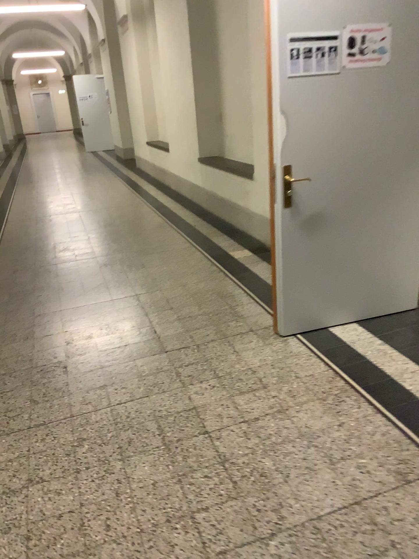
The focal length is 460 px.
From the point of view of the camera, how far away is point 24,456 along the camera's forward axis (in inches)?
82.8

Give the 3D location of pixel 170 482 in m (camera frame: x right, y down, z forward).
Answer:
(-0.16, 0.85, 1.89)

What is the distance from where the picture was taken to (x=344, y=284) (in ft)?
9.59

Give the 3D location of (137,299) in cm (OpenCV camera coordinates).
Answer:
(-56, 20, 364)

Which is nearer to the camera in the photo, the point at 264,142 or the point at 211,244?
the point at 264,142

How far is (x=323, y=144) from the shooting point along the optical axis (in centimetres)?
257

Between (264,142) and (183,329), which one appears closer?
(183,329)

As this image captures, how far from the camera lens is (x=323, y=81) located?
8.02ft

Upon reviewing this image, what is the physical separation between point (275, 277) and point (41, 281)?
2.34 m

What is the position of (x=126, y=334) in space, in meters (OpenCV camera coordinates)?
(-0.55, 0.41, 3.11)

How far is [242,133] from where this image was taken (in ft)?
16.0

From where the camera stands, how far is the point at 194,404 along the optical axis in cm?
237

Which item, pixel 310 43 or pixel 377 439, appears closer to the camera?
pixel 377 439

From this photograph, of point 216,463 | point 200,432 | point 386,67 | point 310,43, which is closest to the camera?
point 216,463

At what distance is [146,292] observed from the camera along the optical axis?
148 inches

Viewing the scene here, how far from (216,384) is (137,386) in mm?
433

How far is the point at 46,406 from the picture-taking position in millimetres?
2441

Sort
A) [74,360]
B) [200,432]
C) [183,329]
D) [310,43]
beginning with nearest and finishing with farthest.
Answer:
[200,432] < [310,43] < [74,360] < [183,329]

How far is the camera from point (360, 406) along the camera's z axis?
2.24 meters

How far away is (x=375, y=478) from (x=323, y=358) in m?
0.89

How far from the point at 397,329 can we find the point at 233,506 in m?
1.66

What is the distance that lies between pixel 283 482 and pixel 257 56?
3659mm

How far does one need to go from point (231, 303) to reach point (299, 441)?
1.48 meters
